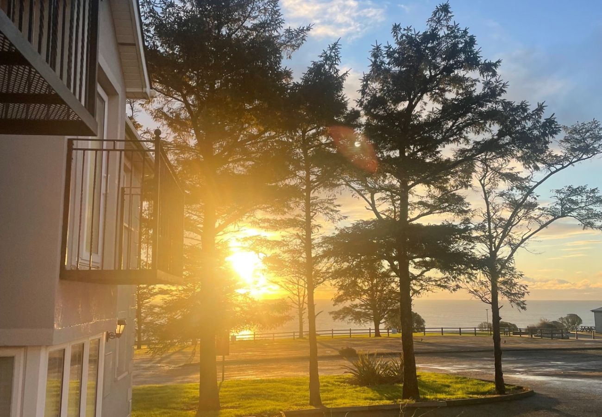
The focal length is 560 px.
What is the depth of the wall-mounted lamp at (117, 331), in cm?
898.4
